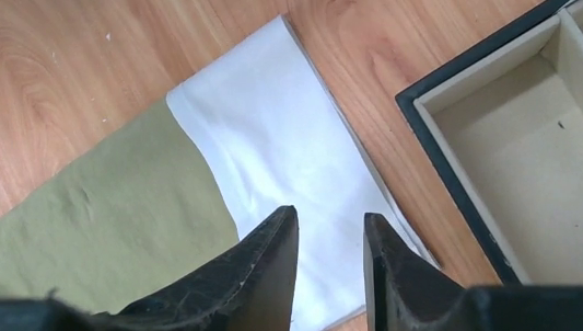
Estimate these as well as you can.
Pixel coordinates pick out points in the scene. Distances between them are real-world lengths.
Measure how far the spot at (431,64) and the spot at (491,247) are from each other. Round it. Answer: roughly 9 cm
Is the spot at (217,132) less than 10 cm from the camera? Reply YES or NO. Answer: NO
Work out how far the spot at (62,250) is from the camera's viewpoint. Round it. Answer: 29 cm.
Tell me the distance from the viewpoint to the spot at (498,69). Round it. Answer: About 18 cm.
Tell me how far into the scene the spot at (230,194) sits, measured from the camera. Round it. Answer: That's 25 cm.
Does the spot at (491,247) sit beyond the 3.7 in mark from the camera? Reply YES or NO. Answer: YES
